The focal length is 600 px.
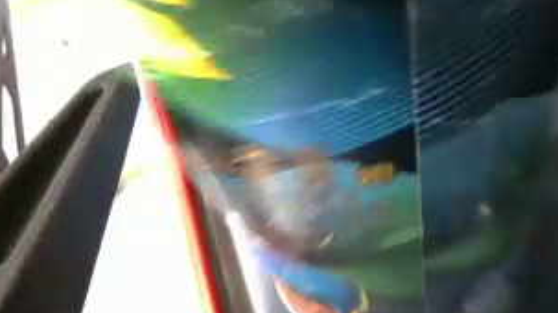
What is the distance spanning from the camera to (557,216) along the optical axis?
167mm

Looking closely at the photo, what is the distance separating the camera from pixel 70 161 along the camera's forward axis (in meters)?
0.098

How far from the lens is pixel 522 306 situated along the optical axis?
156 mm

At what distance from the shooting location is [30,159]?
9.8cm

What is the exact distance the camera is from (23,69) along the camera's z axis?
43.3cm

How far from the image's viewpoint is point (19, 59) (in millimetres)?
436

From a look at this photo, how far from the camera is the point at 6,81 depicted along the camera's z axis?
1.339 feet

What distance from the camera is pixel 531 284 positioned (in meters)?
0.160

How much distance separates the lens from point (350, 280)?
4.87 inches
